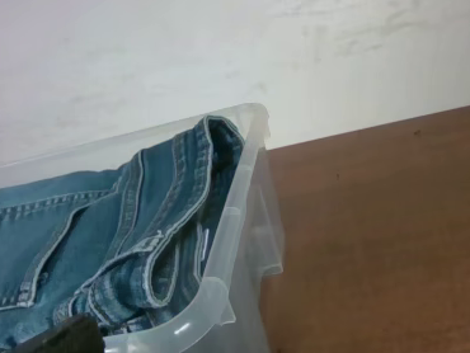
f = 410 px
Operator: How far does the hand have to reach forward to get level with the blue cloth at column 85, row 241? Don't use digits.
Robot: seven inches
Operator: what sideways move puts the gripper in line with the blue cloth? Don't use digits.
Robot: left six inches
